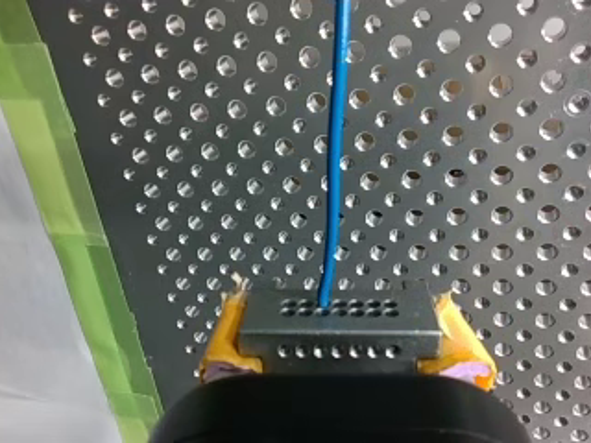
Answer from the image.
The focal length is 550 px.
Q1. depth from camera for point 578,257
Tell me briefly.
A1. 25.3 cm or so.

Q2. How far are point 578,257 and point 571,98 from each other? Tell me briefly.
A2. Around 7.6 cm, point to point.

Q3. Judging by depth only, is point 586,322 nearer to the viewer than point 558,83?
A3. No.

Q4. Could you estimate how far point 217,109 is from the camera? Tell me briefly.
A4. 27.3 cm.

